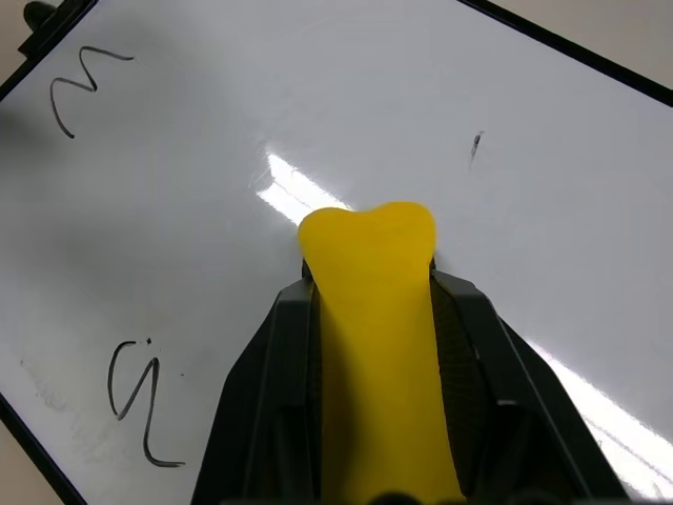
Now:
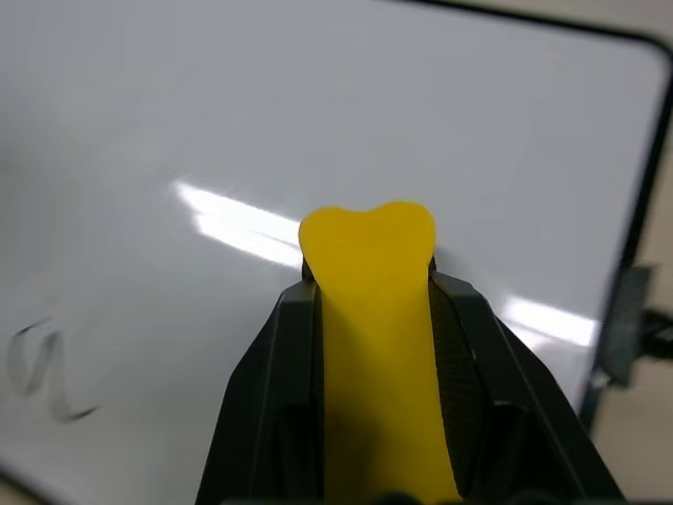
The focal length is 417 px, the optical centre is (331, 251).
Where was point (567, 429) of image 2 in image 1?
on the gripper
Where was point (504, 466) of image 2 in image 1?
on the gripper
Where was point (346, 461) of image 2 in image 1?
moved
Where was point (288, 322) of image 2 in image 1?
on the gripper
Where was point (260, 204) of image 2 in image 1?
hidden
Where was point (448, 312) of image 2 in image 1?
on the gripper
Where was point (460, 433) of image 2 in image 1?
on the gripper
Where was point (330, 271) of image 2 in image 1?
moved
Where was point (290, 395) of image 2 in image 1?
on the gripper
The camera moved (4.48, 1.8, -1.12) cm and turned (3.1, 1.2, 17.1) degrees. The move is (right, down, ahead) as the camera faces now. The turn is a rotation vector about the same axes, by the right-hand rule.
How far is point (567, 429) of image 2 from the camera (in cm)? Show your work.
Same point in image 1: it moves with the camera, so can't triangulate
Depth by eye ≈ 6.0 cm
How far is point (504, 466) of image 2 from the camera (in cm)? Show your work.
Same point in image 1: it moves with the camera, so can't triangulate
Depth by eye ≈ 6.4 cm
